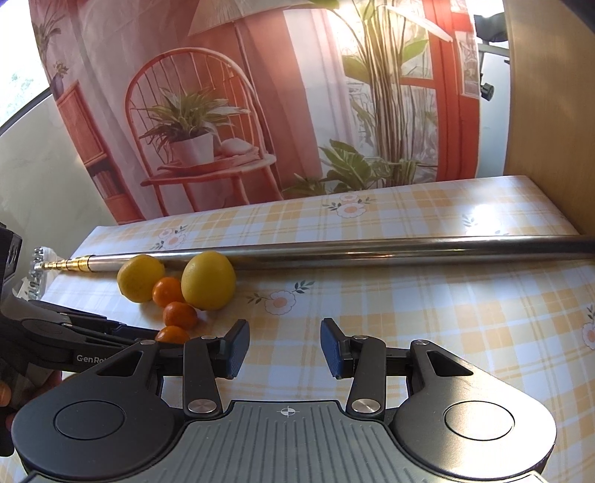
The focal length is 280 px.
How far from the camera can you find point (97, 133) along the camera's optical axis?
68.1cm

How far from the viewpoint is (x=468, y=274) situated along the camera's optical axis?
22.7 cm

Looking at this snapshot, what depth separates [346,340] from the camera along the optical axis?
100 mm

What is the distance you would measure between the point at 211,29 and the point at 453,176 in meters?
0.64

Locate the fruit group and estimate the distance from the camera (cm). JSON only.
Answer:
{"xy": [180, 315], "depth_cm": 25.1}

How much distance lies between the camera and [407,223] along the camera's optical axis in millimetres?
307

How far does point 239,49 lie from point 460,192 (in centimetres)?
51.8

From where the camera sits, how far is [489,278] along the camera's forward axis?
216 mm

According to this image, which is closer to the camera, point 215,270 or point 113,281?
point 215,270

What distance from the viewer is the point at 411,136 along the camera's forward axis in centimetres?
51.7

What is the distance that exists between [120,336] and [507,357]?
328mm

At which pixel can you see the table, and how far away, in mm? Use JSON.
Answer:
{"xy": [446, 316], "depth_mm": 206}

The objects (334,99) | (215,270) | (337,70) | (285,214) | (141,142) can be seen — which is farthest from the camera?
(141,142)

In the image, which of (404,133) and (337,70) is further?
(404,133)

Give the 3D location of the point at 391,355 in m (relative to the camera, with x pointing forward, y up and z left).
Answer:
(0.086, -0.033, -0.036)

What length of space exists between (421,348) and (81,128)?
41.51 inches

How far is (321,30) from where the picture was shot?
408mm

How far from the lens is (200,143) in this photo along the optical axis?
666 mm

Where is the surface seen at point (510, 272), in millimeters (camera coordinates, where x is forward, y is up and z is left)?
(211, -13, -225)
